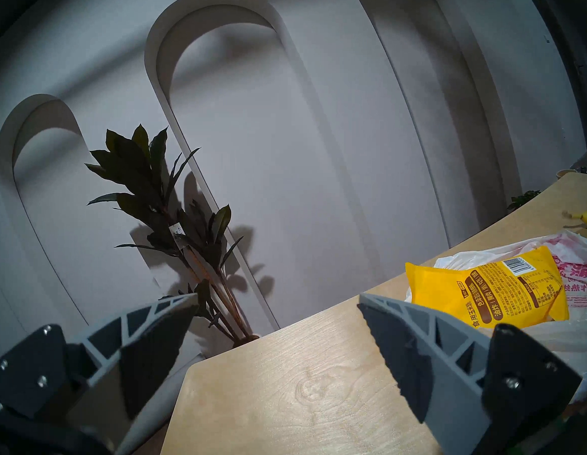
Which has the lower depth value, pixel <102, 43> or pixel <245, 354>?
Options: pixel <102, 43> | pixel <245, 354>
pixel <245, 354>
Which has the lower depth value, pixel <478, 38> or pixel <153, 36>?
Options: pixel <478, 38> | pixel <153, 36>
pixel <153, 36>
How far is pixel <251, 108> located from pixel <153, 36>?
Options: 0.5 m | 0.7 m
0.7 m
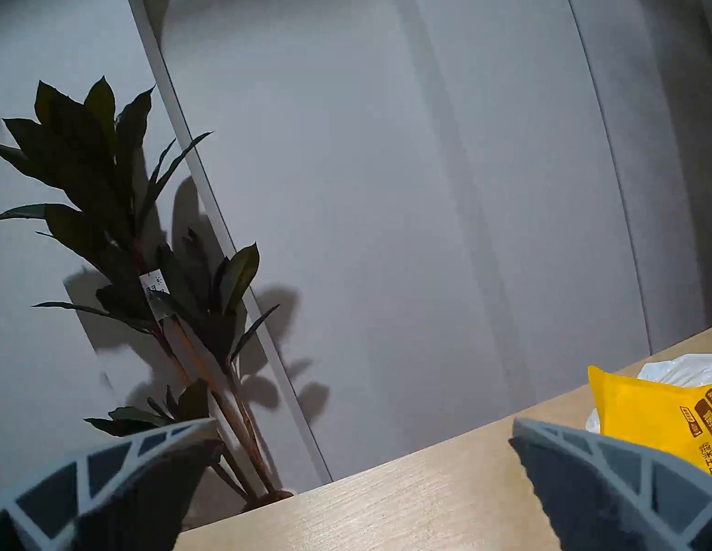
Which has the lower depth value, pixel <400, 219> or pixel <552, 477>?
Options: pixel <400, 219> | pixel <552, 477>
pixel <552, 477>
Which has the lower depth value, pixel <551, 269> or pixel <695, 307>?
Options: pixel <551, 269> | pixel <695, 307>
pixel <551, 269>
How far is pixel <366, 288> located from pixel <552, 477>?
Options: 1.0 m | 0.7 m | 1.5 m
1.5 m
